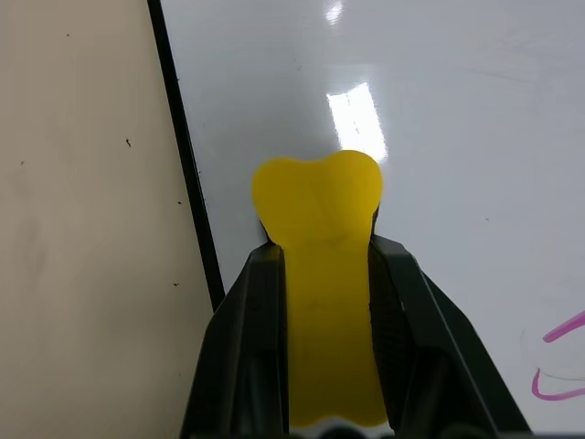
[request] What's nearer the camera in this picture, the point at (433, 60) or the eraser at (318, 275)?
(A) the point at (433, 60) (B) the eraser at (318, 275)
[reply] B
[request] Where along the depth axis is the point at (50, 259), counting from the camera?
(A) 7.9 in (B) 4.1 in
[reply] B
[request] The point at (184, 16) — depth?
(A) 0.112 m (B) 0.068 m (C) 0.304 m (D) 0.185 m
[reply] A
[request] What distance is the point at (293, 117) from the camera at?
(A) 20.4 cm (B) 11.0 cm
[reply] B
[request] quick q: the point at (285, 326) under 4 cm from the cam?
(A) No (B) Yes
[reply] A
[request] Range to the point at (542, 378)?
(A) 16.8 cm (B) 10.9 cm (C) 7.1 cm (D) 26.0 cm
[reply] B
